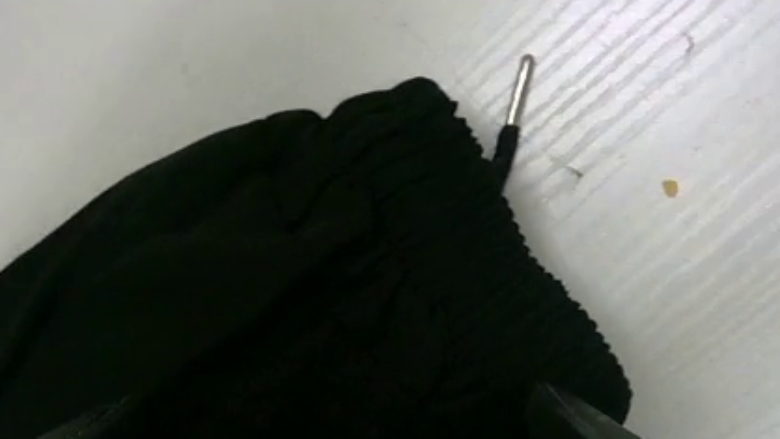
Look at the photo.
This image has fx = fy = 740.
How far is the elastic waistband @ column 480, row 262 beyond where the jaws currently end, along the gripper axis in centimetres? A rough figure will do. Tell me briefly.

Still 4 cm.

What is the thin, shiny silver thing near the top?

It looks like the metal tip of a drawstring.

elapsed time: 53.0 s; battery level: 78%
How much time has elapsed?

53.0 s

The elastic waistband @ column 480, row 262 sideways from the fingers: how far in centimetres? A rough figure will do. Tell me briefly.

Roughly 3 cm right.

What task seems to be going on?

Handling or folding clothing

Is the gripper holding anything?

It's not clear, as the gripper's tips are hard to make out against the black fabric.

